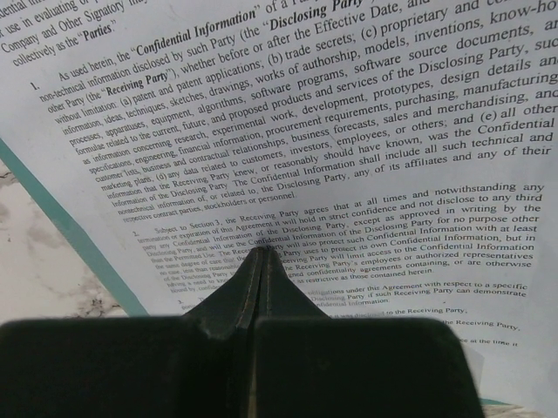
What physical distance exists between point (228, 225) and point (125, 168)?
47mm

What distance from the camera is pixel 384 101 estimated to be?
10.4cm

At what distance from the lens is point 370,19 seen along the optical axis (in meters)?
0.091

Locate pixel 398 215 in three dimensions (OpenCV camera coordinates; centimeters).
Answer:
(4.4, 0.1, 12.7)

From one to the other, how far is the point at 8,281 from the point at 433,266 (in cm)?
23.6

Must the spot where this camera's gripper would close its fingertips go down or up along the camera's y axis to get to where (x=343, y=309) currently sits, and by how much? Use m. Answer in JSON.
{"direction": "down", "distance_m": 0.028}

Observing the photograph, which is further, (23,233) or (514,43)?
(23,233)

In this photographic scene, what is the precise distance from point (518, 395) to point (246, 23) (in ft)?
0.730

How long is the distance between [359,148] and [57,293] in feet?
0.641

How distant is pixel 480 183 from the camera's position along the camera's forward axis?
0.114 m

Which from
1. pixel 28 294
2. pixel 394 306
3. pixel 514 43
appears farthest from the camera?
pixel 28 294

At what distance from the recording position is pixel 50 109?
12.5cm

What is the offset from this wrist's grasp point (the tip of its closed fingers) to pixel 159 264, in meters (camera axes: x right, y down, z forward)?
(-0.054, 0.007, 0.020)

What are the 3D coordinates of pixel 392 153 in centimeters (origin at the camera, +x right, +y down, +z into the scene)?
(3.7, -2.0, 11.3)

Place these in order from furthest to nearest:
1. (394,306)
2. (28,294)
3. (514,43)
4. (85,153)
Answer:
1. (28,294)
2. (394,306)
3. (85,153)
4. (514,43)

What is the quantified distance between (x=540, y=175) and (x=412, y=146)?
0.041 meters

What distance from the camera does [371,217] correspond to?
13.0 cm

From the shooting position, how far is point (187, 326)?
0.123 ft

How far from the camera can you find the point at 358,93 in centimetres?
10.3

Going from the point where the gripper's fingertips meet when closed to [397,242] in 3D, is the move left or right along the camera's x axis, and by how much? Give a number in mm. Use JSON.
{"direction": "right", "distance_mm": 52}

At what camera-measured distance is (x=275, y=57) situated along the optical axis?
0.331 ft

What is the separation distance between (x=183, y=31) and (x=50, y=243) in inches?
5.34

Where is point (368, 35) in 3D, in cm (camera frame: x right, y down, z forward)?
(2.4, -4.9, 9.3)

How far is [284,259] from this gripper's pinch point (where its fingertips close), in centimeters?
0.9

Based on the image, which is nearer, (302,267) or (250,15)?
(250,15)

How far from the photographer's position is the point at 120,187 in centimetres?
14.3

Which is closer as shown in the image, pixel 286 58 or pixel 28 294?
pixel 286 58
